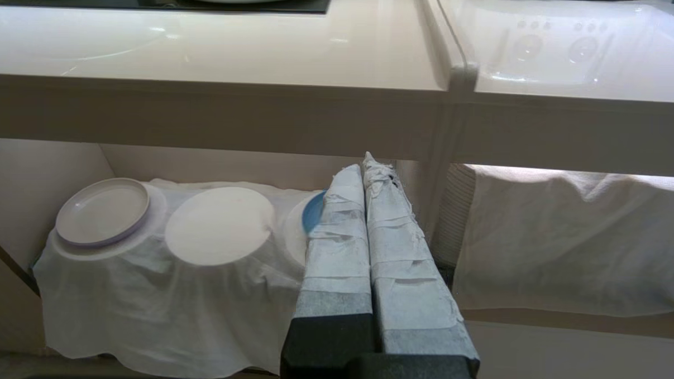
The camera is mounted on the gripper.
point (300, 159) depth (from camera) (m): 0.899
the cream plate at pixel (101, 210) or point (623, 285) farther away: cream plate at pixel (101, 210)
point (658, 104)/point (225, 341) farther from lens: point (225, 341)
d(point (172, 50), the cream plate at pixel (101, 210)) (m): 0.524
